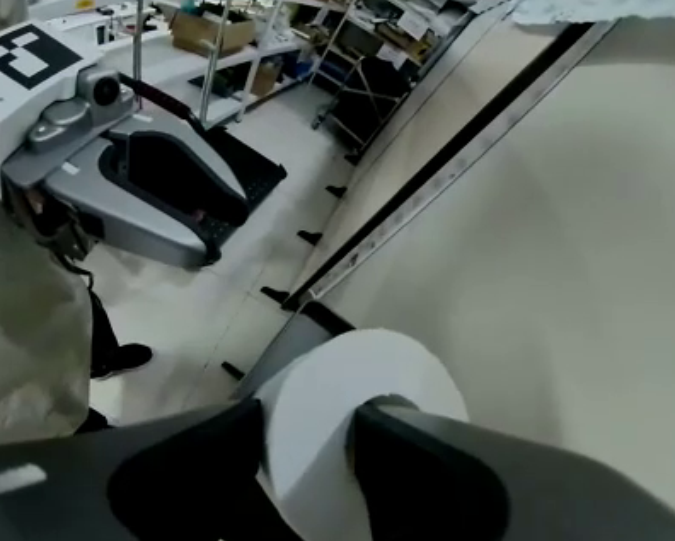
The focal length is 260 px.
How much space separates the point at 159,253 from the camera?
114 millimetres

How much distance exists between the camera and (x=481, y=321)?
0.18 m

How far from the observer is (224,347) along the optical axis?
1.13 m

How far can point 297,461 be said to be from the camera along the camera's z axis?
0.248 ft

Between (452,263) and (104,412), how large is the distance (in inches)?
52.95

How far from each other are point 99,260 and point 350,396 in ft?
4.84

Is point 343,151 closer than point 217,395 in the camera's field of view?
No

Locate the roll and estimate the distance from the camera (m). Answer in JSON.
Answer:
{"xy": [336, 441], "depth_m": 0.084}

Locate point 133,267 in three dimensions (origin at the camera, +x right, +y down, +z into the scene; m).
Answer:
(-1.005, -0.022, 1.056)

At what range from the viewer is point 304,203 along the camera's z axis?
1.82 meters

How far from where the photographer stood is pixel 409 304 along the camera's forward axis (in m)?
0.31

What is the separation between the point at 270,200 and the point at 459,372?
66.64 inches

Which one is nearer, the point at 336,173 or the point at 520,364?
the point at 520,364

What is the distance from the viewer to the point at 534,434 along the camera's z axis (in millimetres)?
95

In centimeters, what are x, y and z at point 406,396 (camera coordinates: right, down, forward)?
(2.9, 5.2, 10.0)

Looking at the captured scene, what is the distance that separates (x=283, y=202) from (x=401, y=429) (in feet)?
5.85

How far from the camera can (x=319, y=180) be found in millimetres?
2030

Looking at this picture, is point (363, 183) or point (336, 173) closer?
point (363, 183)
